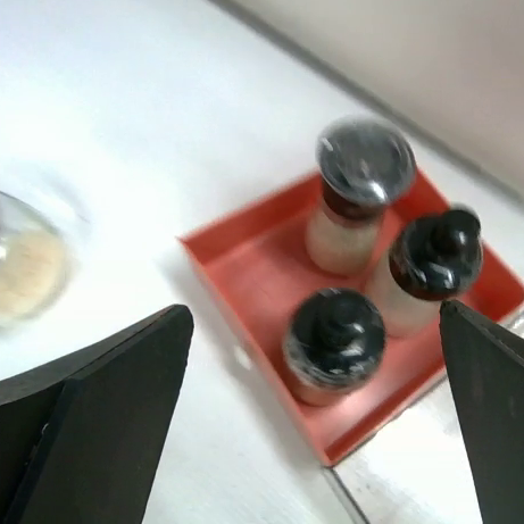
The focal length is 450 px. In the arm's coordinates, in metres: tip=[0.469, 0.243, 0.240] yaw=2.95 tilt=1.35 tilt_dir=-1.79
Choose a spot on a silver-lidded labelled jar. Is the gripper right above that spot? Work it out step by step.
Silver-lidded labelled jar: pixel (365, 157)
Going straight down, the gripper lands at: (290, 392)
Gap right in the image ≈ 0.037 m
Gap up in the image ≈ 0.129 m
Image right, in the arm's axes = (cos(yaw), sin(yaw)) = (cos(2.95), sin(2.95)) = (-0.982, 0.190)
Image up, in the arm's axes = (-sin(yaw), cos(yaw)) = (-0.190, -0.982)
Move = gap right × image right + gap up × image up = 0.037 × (-0.982, 0.190) + 0.129 × (-0.190, -0.982) = (-0.061, -0.120) m
Goal = tip + move = (0.469, 0.243) + (-0.061, -0.120) = (0.408, 0.123) m
Length of the move = √((-0.061)² + (-0.120)²) = 0.135 m
Lined up (within 0.02 m)? 0.135 ≥ 0.02, so no
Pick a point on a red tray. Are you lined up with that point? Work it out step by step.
Red tray: pixel (249, 256)
Going straight down, the gripper lands at: (290, 392)
Gap right in the image ≈ -0.036 m
Gap up in the image ≈ 0.122 m
Image right, in the arm's axes = (cos(yaw), sin(yaw)) = (cos(2.95), sin(2.95)) = (-0.982, 0.190)
Image up, in the arm's axes = (-sin(yaw), cos(yaw)) = (-0.190, -0.982)
Move = gap right × image right + gap up × image up = -0.036 × (-0.982, 0.190) + 0.122 × (-0.190, -0.982) = (0.012, -0.127) m
Goal = tip + move = (0.469, 0.243) + (0.012, -0.127) = (0.481, 0.116) m
Length of the move = √(0.012² + (-0.127)²) = 0.128 m
Lined up (within 0.02 m)? 0.128 ≥ 0.02, so no
